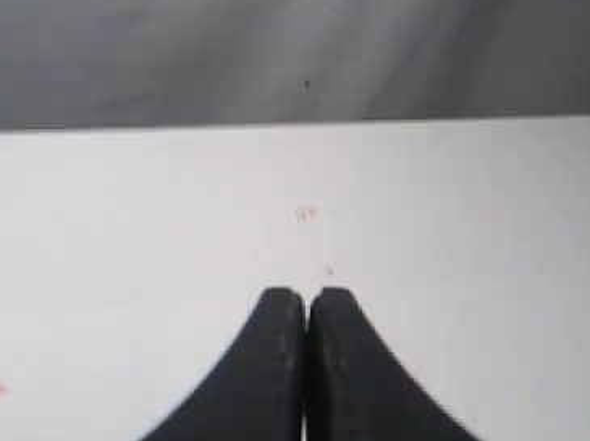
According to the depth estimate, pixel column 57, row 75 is 980 mm from the camera.
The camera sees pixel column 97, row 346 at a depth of 505 mm.
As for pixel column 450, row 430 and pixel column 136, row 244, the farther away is pixel column 136, row 244.
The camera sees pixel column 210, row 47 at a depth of 984 mm.
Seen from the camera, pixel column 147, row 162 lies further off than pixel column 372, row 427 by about 588 mm.
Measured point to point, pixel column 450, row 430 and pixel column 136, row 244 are 520 mm apart.
